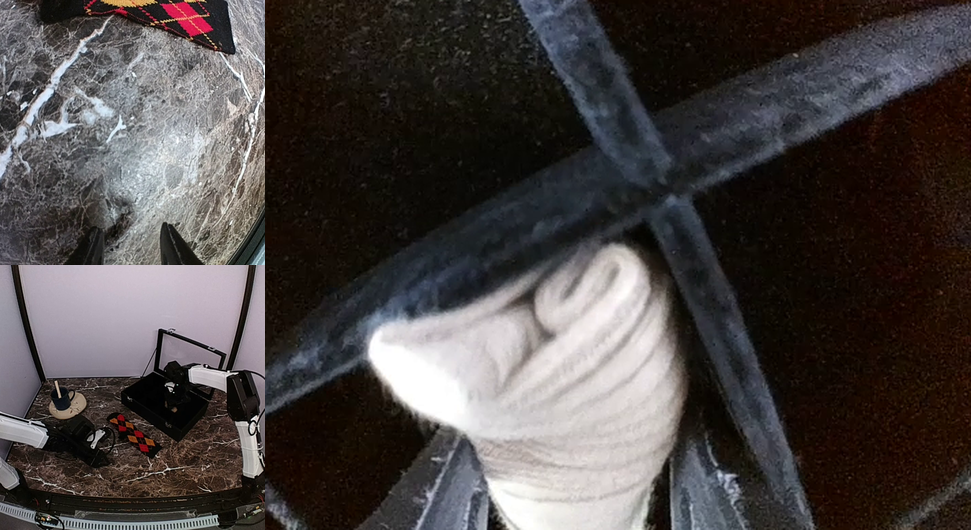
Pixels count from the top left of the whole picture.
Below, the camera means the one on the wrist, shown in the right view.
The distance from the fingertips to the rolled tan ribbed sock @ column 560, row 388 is 5.0 cm.
